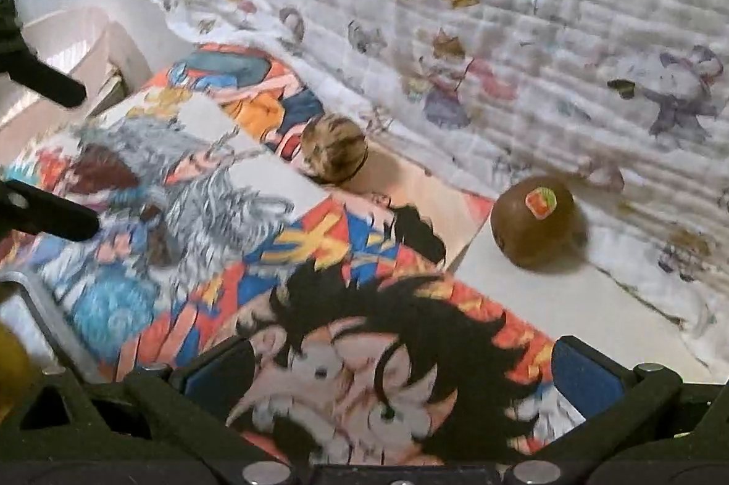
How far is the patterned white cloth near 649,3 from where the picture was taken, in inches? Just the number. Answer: 8.4
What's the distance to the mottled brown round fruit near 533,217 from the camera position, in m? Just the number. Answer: 0.300
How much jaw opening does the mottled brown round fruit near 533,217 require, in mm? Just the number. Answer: 62
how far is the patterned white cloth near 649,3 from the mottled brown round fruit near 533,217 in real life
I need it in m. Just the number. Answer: 0.159
